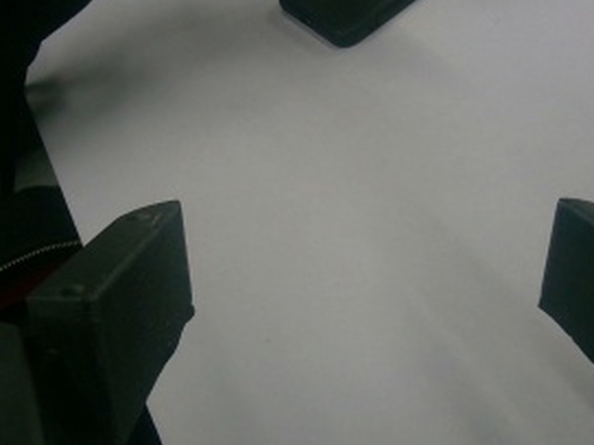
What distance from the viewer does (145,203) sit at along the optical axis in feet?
0.88

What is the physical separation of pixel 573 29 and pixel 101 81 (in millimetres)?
299

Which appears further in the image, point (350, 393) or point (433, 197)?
point (433, 197)

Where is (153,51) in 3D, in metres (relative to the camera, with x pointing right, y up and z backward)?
(-0.099, 0.120, -0.344)

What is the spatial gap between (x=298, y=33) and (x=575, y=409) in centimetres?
25.0

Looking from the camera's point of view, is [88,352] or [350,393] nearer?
[88,352]

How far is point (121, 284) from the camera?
0.08 m

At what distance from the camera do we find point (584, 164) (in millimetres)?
187

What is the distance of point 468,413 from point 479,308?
0.126ft

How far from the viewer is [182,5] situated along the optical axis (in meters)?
0.36

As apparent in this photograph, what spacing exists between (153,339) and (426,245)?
13.5 cm

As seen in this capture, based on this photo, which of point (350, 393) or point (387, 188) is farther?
point (387, 188)

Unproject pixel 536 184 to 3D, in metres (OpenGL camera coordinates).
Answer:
(0.100, 0.016, -0.190)

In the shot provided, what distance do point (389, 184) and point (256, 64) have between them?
0.430ft

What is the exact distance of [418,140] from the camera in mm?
223

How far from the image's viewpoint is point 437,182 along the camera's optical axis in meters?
0.21

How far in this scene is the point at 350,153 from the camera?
234 millimetres

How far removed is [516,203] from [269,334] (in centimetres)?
11.6

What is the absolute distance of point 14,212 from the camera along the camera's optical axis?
305 millimetres

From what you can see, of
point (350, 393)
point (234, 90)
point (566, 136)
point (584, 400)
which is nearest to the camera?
point (584, 400)

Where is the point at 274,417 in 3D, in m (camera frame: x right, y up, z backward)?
(-0.008, -0.075, -0.180)

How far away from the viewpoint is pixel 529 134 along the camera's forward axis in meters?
0.20

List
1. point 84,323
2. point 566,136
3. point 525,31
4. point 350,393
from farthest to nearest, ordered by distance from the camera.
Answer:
point 525,31 → point 566,136 → point 350,393 → point 84,323
